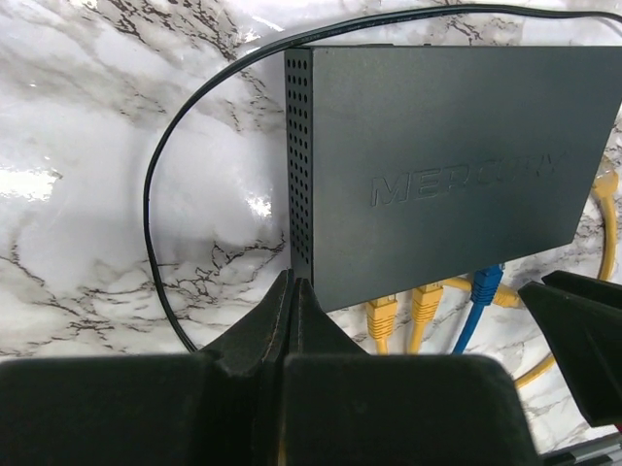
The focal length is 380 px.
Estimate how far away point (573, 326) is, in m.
0.212
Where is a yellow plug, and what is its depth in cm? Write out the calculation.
Pixel: (383, 308)
Endpoints: (367, 324), (393, 324)
Apparent span = 393 - 367 = 26 px
Physical span ≈ 1.3 cm
Depth = focal length × physical span / apparent span = 380 × 1.3 / 26 = 19.0 cm
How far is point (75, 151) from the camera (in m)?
0.120
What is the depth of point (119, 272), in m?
0.142
